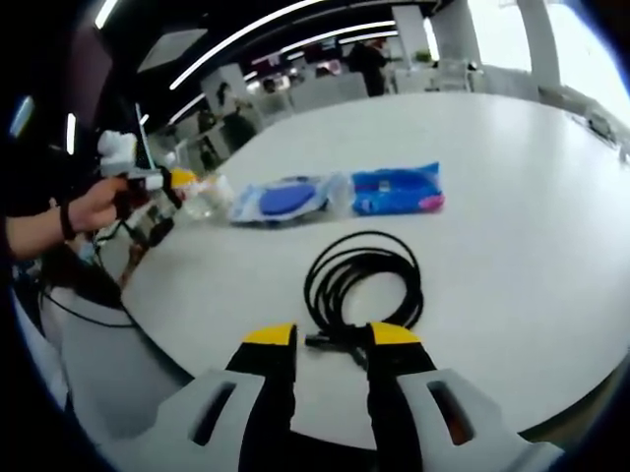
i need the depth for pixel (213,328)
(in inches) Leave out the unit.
8.3
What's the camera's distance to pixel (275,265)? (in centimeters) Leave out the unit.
25.9
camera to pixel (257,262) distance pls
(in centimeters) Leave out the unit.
27.3
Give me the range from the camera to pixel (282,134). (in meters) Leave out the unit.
0.767
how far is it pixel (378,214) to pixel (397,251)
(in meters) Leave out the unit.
0.066
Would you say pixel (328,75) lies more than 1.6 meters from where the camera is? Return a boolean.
true
